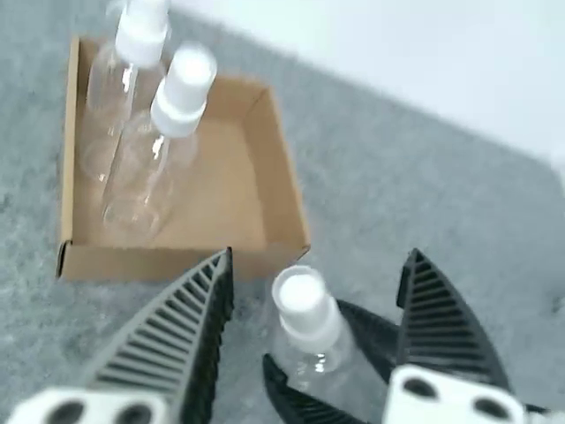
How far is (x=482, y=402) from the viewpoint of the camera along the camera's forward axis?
7.1 cm

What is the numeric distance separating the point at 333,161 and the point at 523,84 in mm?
391

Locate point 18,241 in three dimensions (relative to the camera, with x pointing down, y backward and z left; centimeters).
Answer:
(1.4, -23.7, 15.6)

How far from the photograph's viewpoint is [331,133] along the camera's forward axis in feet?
1.420

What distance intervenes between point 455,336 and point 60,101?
1.054 feet

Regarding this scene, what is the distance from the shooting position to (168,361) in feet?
0.289

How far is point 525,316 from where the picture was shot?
0.431 m

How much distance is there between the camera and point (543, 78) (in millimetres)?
590

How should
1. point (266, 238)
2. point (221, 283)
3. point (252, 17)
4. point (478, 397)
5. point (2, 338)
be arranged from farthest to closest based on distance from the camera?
point (252, 17), point (266, 238), point (2, 338), point (221, 283), point (478, 397)

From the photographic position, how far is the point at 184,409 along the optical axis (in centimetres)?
7.9

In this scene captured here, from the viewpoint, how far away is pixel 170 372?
0.085 m

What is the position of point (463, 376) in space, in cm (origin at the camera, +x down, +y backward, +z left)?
(3.1, -7.7, -3.5)

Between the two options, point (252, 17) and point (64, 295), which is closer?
point (64, 295)

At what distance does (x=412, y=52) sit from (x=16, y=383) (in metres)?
0.562

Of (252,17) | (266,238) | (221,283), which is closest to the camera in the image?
(221,283)

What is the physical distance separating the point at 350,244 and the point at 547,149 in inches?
22.02

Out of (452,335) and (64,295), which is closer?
(452,335)

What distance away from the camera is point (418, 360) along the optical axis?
3.22 inches

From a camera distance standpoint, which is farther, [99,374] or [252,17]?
[252,17]

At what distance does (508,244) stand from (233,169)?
1.174 ft

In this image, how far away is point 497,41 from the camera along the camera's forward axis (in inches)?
21.48

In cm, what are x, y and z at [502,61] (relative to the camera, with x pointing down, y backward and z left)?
(-22.2, -57.0, -31.6)

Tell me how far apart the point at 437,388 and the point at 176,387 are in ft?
0.166
